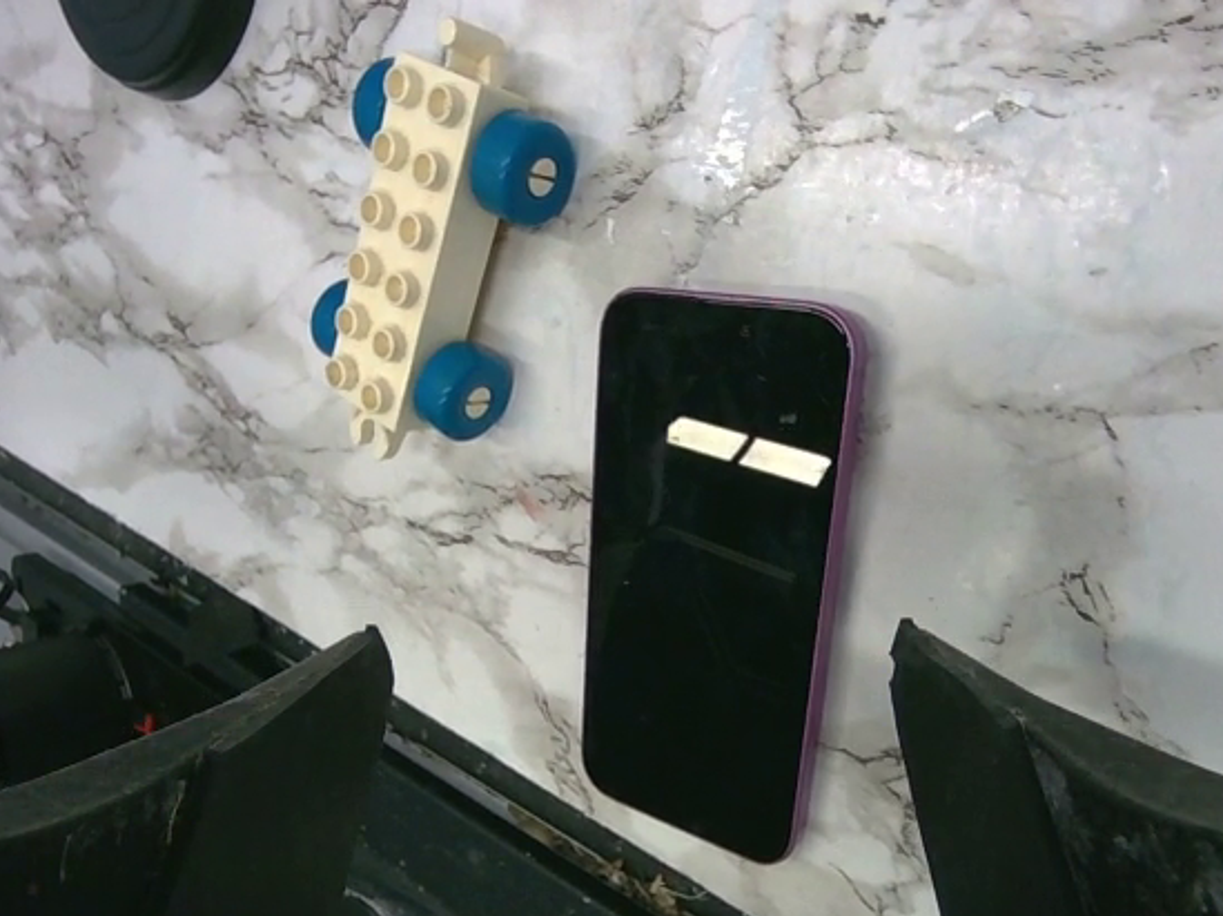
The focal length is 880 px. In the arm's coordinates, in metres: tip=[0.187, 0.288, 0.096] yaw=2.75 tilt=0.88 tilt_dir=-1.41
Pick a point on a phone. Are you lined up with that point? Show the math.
Phone: at (729, 395)
Going straight down, the gripper lands at: (812, 580)
Offset right in the image ~ -0.021 m
Offset up in the image ~ 0.045 m
Image right, in the arm's axes = (cos(yaw), sin(yaw)) = (cos(2.75), sin(2.75)) = (-0.924, 0.382)
Image up, in the arm's axes = (-sin(yaw), cos(yaw)) = (-0.382, -0.924)
Move = offset right * image right + offset up * image up = -0.021 * (-0.924, 0.382) + 0.045 * (-0.382, -0.924) = (0.002, -0.050) m
Goal = tip + move = (0.187, 0.288) + (0.002, -0.050) = (0.189, 0.238) m
Length of the move = sqrt(0.002**2 + (-0.050)**2) = 0.050 m
Lined up (within 0.02 m)? 0.050 >= 0.02, so no
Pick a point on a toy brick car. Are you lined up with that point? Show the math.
Toy brick car: at (468, 161)
Going straight down, the gripper lands at: (812, 580)
Offset right in the image ~ -0.085 m
Offset up in the image ~ 0.104 m
Image right, in the arm's axes = (cos(yaw), sin(yaw)) = (cos(2.75), sin(2.75)) = (-0.924, 0.382)
Image up, in the arm's axes = (-sin(yaw), cos(yaw)) = (-0.382, -0.924)
Move = offset right * image right + offset up * image up = -0.085 * (-0.924, 0.382) + 0.104 * (-0.382, -0.924) = (0.039, -0.129) m
Goal = tip + move = (0.187, 0.288) + (0.039, -0.129) = (0.226, 0.159) m
Length of the move = sqrt(0.039**2 + (-0.129)**2) = 0.135 m
Lined up (within 0.02 m)? 0.135 >= 0.02, so no
